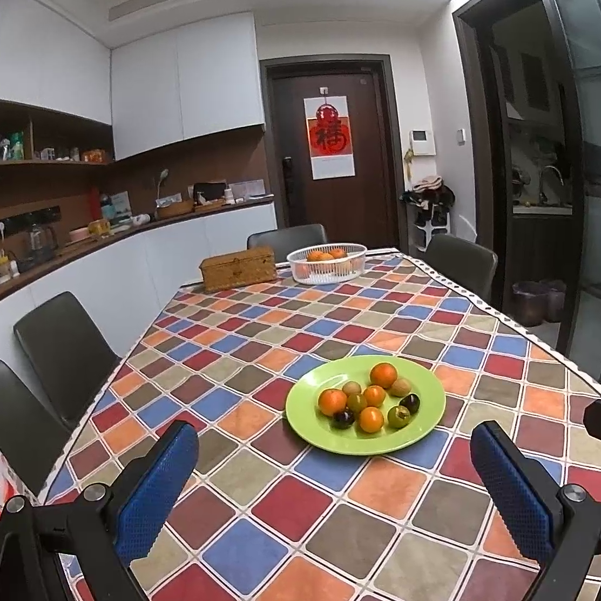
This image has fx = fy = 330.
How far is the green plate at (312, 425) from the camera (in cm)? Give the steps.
Physical size: about 21.6 cm
Edges: (285, 405), (445, 405)
Size in the image = 445 - 285 = 160 px
Depth = focal length * physical size / size in the image = 330 * 21.6 / 160 = 44.6 cm
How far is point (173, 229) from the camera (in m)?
1.885
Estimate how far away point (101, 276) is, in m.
1.304
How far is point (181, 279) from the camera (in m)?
2.024
